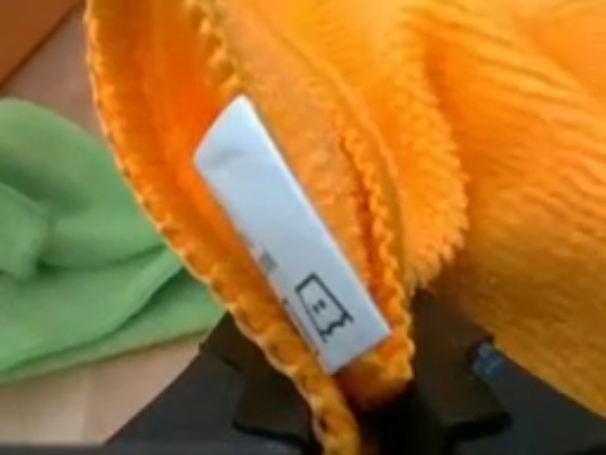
How far does pixel <285, 183> lie from the point of view of this shot? Use mm. Tell me briefly.
Answer: Maybe 76 millimeters.
What's the depth of pixel <202, 394> in this frame? Use mm. Tell me briefly.
Answer: 67 millimeters.
What's the camera's distance to pixel <131, 91>? Use mm. Tell me briefly.
Answer: Maybe 86 millimeters.
Estimate the depth separation of pixel <79, 351> relative to pixel <422, 306>. Use mm. Tell me briefly.
Answer: Depth difference is 231 millimeters.
How much farther off is pixel <67, 155> than pixel <282, 164>? Use mm. Tell me briefly.
Answer: Depth difference is 276 millimeters.
What's the distance between pixel <285, 183> and pixel <202, 394>? Use mm. Tell me briefly.
Answer: It's about 22 millimeters.
